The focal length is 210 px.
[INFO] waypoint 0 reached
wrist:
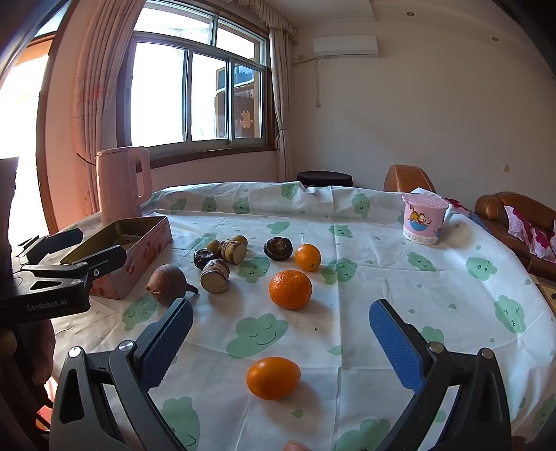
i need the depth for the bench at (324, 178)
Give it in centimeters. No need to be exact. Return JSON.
{"answer_cm": 203}
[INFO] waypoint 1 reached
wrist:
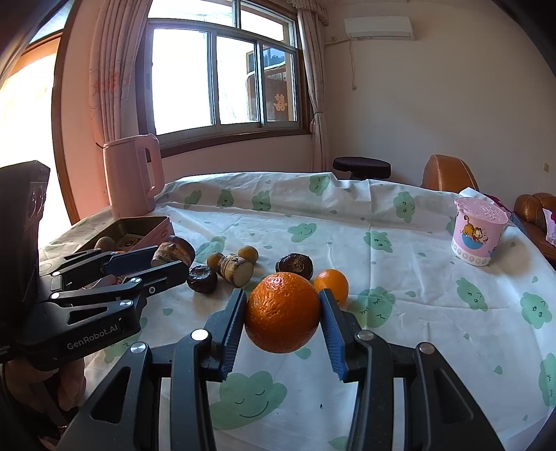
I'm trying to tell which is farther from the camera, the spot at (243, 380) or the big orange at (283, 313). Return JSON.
{"answer": "spot at (243, 380)"}
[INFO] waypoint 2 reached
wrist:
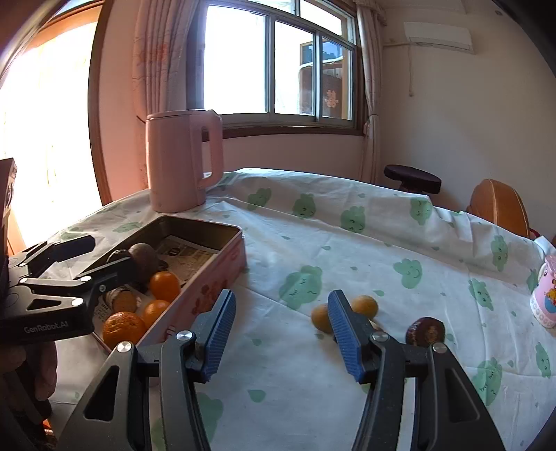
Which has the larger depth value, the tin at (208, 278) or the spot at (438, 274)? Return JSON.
{"answer": "spot at (438, 274)"}
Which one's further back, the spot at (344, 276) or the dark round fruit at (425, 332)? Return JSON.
{"answer": "spot at (344, 276)"}
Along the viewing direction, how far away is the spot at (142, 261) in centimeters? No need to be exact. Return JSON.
{"answer_cm": 21}
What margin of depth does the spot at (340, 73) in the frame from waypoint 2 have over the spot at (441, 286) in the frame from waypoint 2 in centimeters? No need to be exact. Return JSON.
{"answer_cm": 139}
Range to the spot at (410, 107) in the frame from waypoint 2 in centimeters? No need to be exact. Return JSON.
{"answer_cm": 168}
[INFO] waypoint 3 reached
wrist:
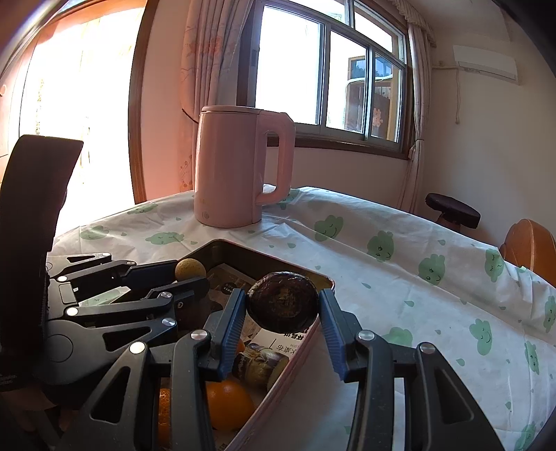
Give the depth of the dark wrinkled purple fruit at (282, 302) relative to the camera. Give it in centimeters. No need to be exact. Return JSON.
{"answer_cm": 11}
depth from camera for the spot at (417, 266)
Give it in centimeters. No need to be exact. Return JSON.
{"answer_cm": 27}
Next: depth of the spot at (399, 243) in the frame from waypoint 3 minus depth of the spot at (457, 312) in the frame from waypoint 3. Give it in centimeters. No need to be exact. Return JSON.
{"answer_cm": 10}
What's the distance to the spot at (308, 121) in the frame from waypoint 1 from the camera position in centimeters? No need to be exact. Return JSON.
{"answer_cm": 213}
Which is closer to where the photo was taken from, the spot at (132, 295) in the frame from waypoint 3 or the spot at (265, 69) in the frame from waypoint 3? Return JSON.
{"answer": "spot at (132, 295) in the frame from waypoint 3"}
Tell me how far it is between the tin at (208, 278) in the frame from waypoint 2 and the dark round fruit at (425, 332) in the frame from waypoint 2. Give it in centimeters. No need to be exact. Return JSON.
{"answer_cm": 21}
